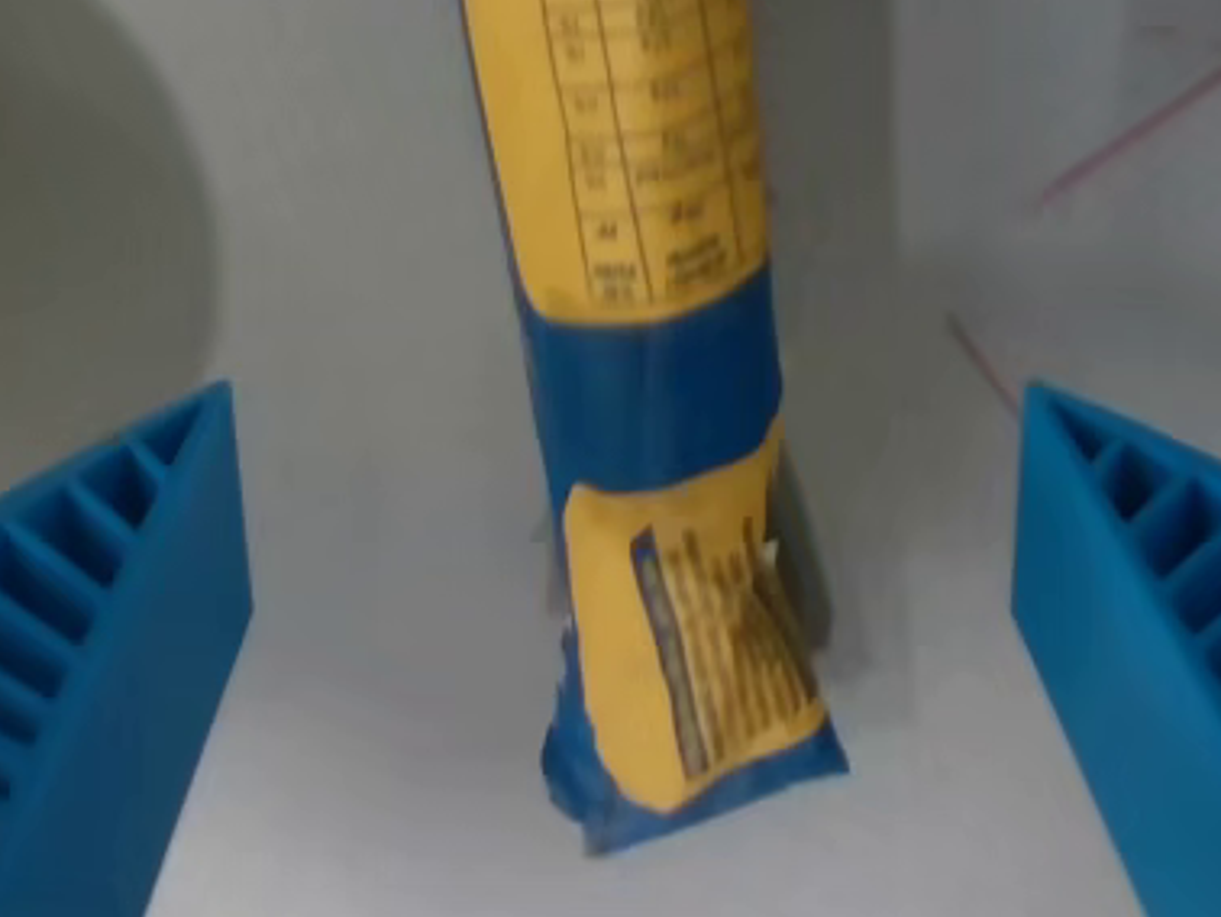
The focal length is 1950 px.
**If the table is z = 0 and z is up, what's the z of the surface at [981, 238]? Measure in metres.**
Approx. 0.000 meters

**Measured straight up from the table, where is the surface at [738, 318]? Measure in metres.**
Approx. 0.028 meters

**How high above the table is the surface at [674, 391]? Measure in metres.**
Approx. 0.032 meters

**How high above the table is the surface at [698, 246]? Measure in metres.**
Approx. 0.031 meters

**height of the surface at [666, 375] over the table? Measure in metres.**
Approx. 0.032 meters

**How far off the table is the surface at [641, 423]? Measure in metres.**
Approx. 0.032 meters

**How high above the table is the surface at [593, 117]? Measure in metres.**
Approx. 0.033 meters

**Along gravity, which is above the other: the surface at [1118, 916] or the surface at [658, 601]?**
The surface at [658, 601]

